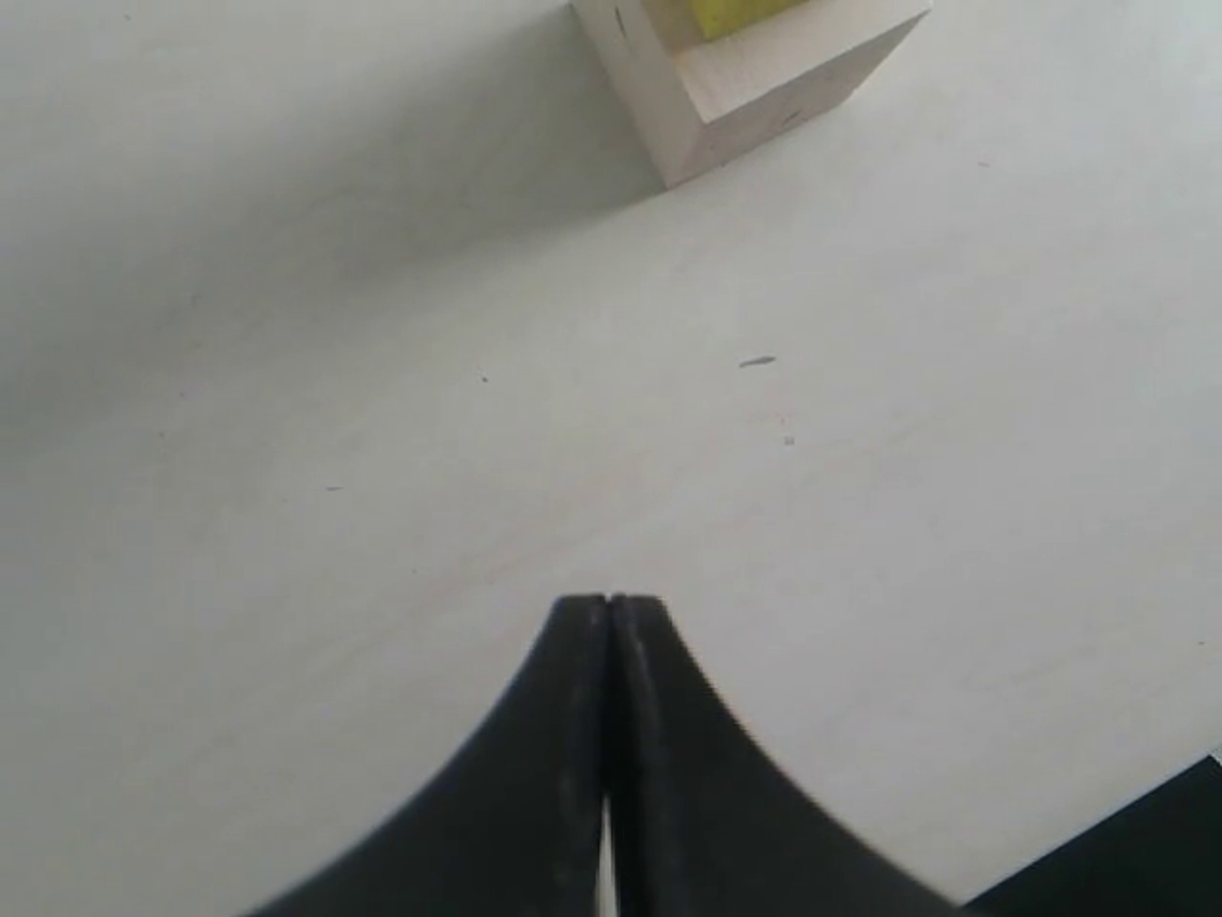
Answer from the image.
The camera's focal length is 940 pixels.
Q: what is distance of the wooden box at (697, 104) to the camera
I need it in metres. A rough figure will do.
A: 0.28 m
